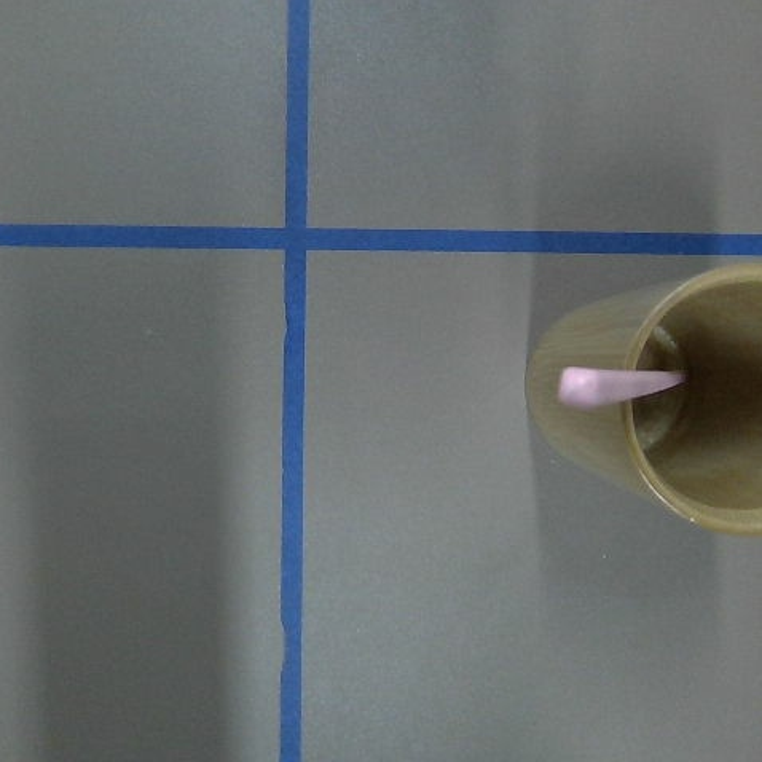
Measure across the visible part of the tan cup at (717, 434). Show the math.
True span ≈ 7.7 cm
Edge pixels: (677, 283), (743, 532)
Span in the image = √((743 - 677)² + (532 - 283)²) = 258 px
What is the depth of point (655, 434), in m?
0.339
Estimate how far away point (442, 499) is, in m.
0.348
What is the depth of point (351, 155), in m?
0.340
